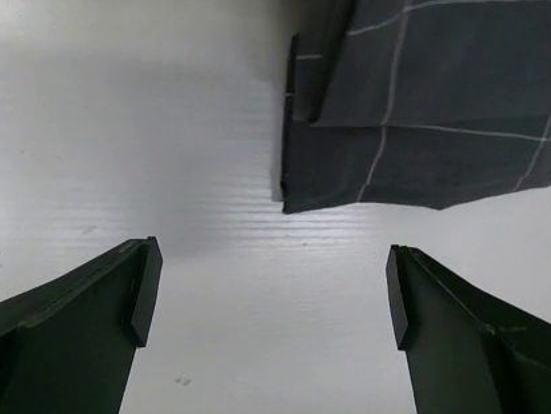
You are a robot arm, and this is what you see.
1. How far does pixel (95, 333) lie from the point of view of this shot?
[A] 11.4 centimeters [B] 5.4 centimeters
[A]
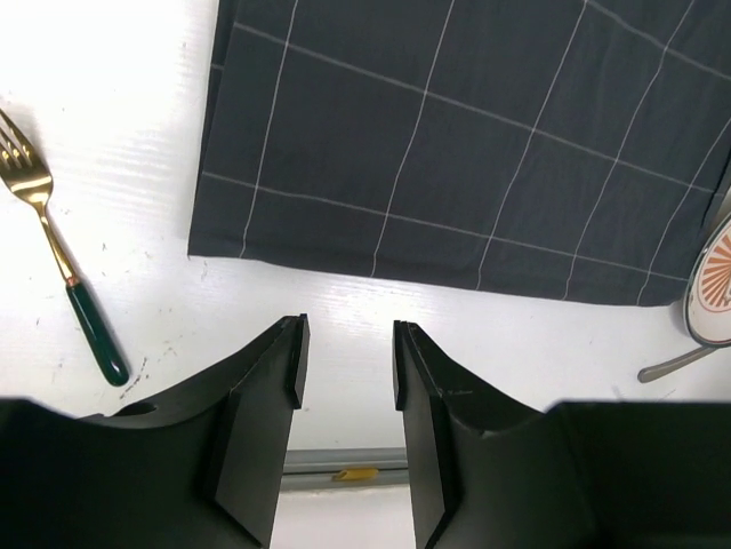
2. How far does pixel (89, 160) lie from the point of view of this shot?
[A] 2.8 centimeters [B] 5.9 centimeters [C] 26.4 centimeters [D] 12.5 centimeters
[C]
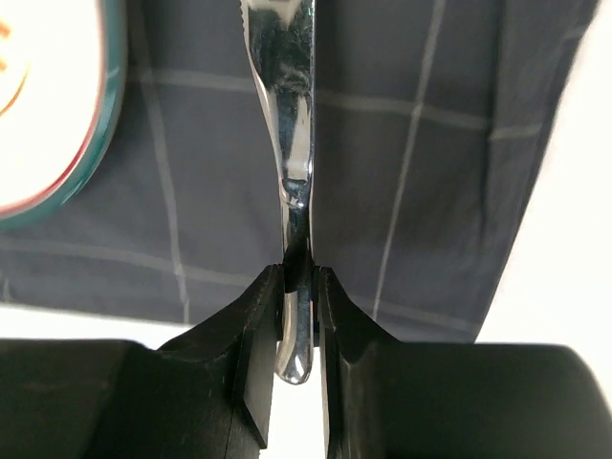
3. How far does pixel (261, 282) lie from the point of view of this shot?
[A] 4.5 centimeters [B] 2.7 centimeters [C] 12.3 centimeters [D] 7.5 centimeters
[C]
